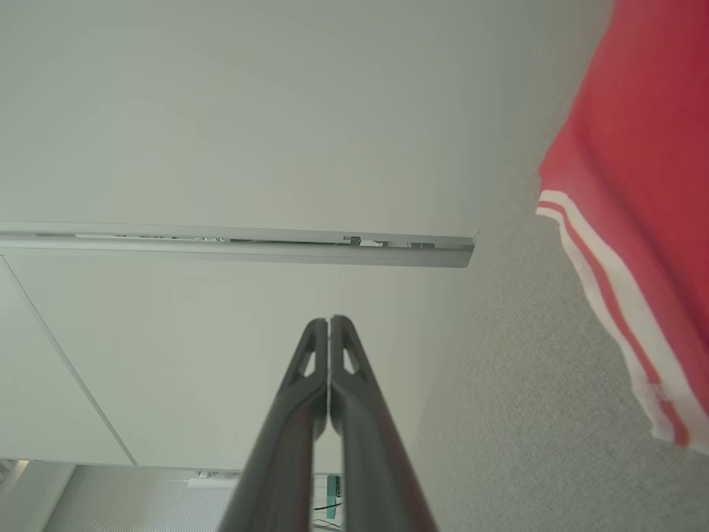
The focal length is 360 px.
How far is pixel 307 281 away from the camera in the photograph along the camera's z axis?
776 mm

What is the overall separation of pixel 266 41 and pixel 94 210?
0.434m

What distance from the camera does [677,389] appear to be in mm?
102

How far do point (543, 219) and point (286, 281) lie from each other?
57.4cm

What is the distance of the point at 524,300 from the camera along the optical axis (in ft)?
0.958

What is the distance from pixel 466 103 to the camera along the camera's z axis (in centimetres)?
60.0

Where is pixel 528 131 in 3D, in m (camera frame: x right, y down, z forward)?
(0.147, -0.114, 0.330)

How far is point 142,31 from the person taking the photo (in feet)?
1.724

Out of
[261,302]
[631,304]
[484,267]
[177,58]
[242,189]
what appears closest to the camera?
[631,304]

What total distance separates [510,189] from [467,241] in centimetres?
40.3

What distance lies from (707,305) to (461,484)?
36.4cm

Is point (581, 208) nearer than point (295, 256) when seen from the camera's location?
Yes

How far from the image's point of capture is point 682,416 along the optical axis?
0.099m

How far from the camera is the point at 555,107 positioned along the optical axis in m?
0.289

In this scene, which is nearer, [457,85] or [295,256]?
[457,85]

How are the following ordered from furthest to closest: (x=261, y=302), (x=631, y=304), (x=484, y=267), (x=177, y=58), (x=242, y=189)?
(x=261, y=302), (x=242, y=189), (x=177, y=58), (x=484, y=267), (x=631, y=304)

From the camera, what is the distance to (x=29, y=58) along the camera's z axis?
1.678ft

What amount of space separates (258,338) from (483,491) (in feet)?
2.108

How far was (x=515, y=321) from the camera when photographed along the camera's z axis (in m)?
0.304

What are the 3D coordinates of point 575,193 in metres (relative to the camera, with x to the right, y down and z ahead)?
(0.090, -0.029, 0.158)

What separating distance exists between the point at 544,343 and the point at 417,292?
0.538m

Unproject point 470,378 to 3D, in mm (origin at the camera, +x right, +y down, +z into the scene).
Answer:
(122, 119, 387)
